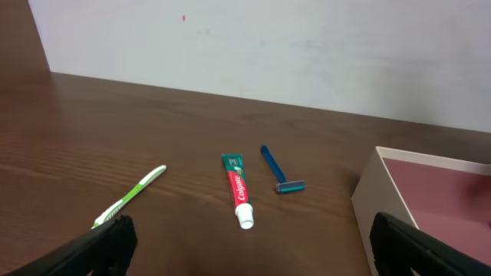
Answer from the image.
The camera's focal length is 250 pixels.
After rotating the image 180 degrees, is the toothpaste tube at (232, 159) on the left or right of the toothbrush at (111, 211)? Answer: Left.
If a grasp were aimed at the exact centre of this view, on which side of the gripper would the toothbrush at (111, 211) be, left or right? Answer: Left.
